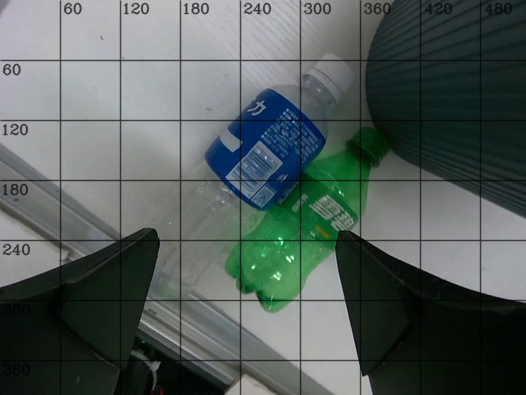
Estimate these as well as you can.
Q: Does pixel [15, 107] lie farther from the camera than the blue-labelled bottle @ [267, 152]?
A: yep
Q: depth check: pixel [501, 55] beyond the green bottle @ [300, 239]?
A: nope
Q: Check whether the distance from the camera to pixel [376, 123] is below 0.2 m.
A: nope
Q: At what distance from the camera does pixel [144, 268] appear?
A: I'd say 0.134 m.
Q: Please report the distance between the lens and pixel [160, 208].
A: Approximately 0.280 m.
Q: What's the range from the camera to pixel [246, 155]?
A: 0.209 m from the camera.
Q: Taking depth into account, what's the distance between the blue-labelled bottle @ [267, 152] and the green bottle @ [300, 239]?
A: ~0.069 m
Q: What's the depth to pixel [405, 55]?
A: I'd say 0.190 m.
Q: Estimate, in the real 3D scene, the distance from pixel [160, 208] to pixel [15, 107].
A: approx 0.135 m
